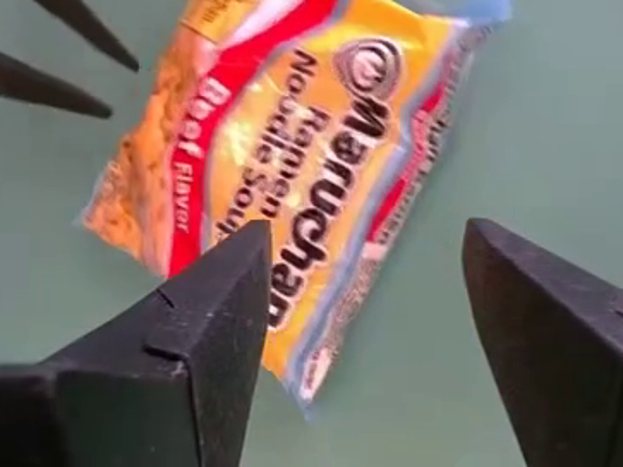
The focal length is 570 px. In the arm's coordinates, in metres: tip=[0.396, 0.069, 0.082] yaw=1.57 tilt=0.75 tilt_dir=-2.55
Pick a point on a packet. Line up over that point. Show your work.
Packet: pixel (290, 131)
Spot straight below the gripper: (477, 272)
Offset right in the image ≈ -0.051 m
Offset up in the image ≈ 0.045 m
Image right, in the arm's axes = (cos(yaw), sin(yaw)) = (cos(1.57), sin(1.57)) = (0.001, 1.000)
Image up, in the arm's axes = (-sin(yaw), cos(yaw)) = (-1.000, 0.001)
Move = offset right × image right + offset up × image up = -0.051 × (0.001, 1.000) + 0.045 × (-1.000, 0.001) = (-0.045, -0.051) m
Target = tip + move = (0.396, 0.069) + (-0.045, -0.051) = (0.351, 0.018) m
Distance to move = √((-0.045)² + (-0.051)²) = 0.068 m
Lined up already (within 0.02 m)? 0.068 ≥ 0.02, so no
